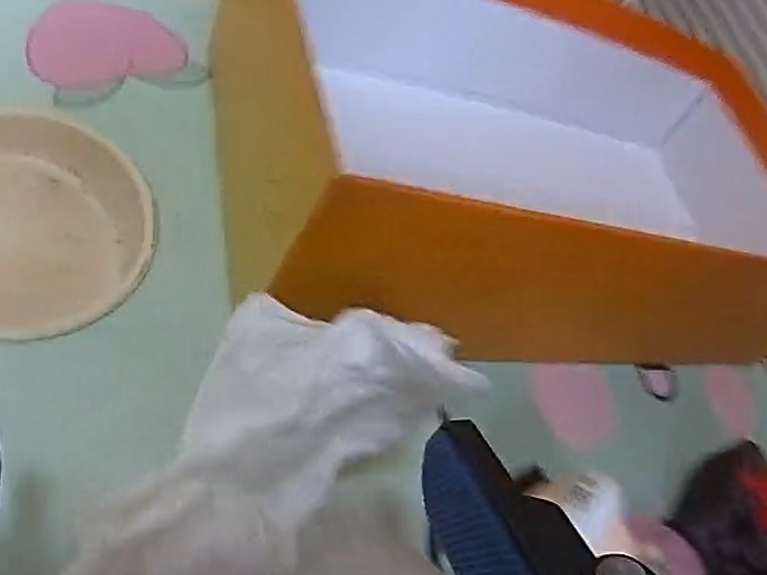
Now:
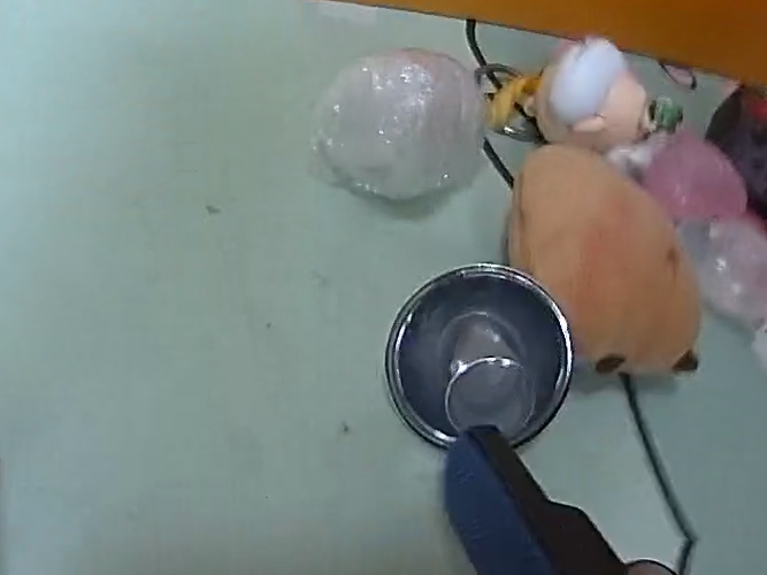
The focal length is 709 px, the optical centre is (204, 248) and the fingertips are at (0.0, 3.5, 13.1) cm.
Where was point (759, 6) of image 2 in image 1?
[756, 305]
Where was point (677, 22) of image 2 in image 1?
[670, 336]
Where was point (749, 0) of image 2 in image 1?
[747, 302]
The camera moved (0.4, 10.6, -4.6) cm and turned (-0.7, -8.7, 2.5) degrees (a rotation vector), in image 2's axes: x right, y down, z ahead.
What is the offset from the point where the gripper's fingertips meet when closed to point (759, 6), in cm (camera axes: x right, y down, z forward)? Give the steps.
In image 1: (756, 305)
Lens distortion: too large to triangulate
Estimated depth: about 20.2 cm
Right of the camera: about 21.8 cm
Down from the camera: about -9.5 cm
From the fingertips = (right, down, depth) - fingertips = (21.8, -9.5, 20.2) - (0.0, 3.5, 13.1) = (21.8, -13.0, 7.1) cm
Would the fingertips close on that exact spot? no
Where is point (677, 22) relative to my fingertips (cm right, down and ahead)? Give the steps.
In image 1: (670, 336)
Lens distortion: too large to triangulate
Estimated depth: about 21.5 cm
Right of the camera: about 18.0 cm
Down from the camera: about -8.6 cm
From the fingertips = (right, down, depth) - fingertips = (18.0, -8.6, 21.5) - (0.0, 3.5, 13.1) = (18.0, -12.1, 8.4) cm
Would the fingertips close on that exact spot? no
